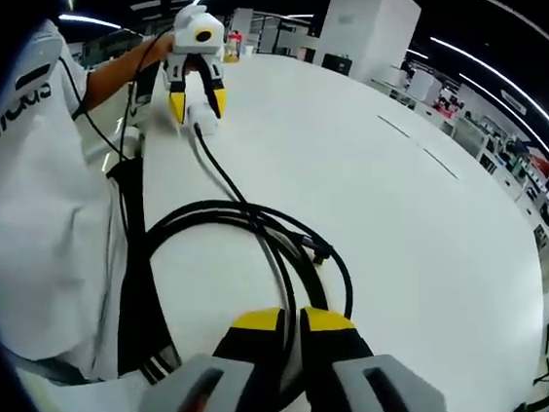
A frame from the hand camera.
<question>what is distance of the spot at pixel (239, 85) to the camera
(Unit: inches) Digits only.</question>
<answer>19.7</answer>
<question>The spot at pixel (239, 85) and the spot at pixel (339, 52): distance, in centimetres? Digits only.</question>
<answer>309.9</answer>
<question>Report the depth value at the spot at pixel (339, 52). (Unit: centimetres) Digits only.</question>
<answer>247.7</answer>
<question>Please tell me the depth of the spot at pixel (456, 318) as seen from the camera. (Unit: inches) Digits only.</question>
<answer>4.7</answer>
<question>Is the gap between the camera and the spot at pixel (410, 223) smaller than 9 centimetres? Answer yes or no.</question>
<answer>no</answer>
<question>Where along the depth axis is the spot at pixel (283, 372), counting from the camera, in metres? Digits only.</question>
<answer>0.093</answer>
